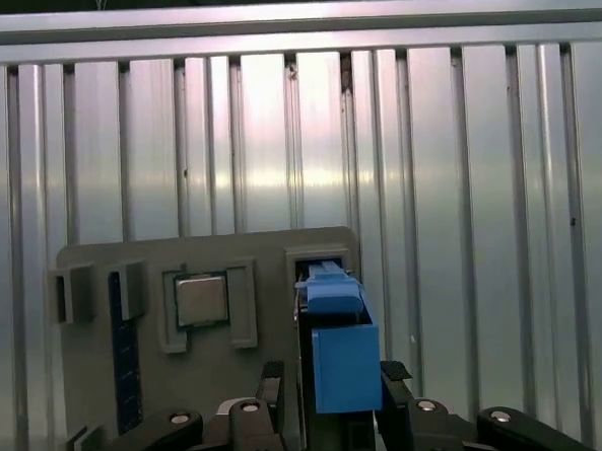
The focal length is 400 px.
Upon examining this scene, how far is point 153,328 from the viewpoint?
10.86 inches

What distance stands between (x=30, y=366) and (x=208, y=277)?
14.5 cm

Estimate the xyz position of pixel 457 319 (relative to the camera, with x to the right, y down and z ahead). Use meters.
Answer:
(0.111, 0.067, 0.284)

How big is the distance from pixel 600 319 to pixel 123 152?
363 millimetres

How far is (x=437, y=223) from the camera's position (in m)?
0.286

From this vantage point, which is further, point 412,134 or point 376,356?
point 412,134

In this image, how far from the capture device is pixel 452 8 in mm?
287

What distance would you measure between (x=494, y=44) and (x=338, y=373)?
27.5 cm

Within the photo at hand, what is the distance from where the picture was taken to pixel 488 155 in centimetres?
28.7

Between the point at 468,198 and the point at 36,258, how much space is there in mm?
313

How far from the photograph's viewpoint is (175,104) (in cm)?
29.1

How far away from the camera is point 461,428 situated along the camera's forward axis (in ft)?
0.362

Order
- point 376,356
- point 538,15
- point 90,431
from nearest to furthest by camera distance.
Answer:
point 376,356 → point 90,431 → point 538,15

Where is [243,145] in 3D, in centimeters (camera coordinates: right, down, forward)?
(-4.1, -5.7, 28.9)

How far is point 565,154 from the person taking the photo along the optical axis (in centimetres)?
28.9

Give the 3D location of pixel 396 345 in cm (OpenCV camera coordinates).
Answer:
(6.7, 8.5, 28.4)

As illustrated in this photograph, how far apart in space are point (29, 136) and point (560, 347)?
0.410m

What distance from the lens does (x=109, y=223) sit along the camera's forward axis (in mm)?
287

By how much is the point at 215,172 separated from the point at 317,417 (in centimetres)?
20.0

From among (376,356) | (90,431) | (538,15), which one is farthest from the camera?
(538,15)

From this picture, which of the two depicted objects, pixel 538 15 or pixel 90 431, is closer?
pixel 90 431

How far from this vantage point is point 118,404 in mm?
249

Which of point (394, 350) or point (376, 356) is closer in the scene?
point (376, 356)
